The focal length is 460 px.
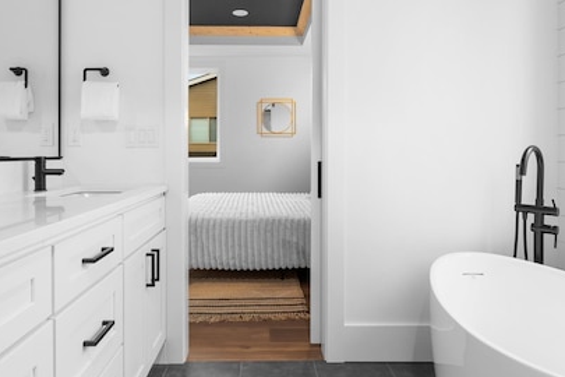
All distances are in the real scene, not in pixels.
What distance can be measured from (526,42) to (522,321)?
1380 mm

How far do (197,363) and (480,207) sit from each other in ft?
5.38

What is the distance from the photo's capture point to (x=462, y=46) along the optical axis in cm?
239

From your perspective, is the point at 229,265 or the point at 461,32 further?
the point at 229,265

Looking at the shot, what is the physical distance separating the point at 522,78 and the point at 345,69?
922 millimetres

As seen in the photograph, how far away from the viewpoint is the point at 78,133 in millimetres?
2293

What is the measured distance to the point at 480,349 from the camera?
1.33 m

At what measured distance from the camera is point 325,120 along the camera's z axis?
2.38 m

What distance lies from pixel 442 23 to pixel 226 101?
4.36 m

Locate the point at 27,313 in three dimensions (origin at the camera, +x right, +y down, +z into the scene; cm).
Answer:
(-53, 25, 95)

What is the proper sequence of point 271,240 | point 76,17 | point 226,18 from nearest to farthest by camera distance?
point 76,17, point 271,240, point 226,18

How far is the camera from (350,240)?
2.44m

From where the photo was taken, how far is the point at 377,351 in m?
2.46

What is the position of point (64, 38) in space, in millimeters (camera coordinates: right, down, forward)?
(-1106, -763, 2249)

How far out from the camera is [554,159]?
8.08 ft

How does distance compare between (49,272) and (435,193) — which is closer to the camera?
(49,272)

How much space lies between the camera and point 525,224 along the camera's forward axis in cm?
223

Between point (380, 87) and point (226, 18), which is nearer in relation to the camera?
point (380, 87)

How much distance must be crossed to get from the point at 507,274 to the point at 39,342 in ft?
6.22

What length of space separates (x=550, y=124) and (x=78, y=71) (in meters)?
2.43

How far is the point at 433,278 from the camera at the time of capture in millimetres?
1955

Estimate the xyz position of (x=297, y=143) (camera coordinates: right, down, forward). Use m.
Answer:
(0.21, -0.65, 6.50)

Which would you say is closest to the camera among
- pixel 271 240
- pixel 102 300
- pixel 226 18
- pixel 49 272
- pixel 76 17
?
pixel 49 272
